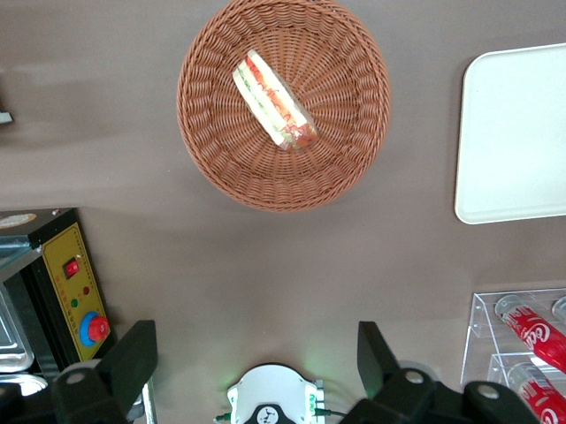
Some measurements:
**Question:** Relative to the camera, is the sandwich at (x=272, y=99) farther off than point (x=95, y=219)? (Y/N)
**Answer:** N

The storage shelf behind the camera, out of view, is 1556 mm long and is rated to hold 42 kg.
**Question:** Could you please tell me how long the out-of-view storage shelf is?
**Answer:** 1556 mm

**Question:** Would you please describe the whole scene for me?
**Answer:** A round brown basket with a wrapped sandwich in it sits on a grey surface, with a white tray to its right. Red bottles lie in a clear holder at the lower right, and a black appliance with a yellow panel is at the left. Black gripper fingers and a small white device appear along the bottom edge.

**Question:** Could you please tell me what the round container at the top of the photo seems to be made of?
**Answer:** It seems to be made of woven wicker.

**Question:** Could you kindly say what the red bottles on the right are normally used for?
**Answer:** Holding drinks

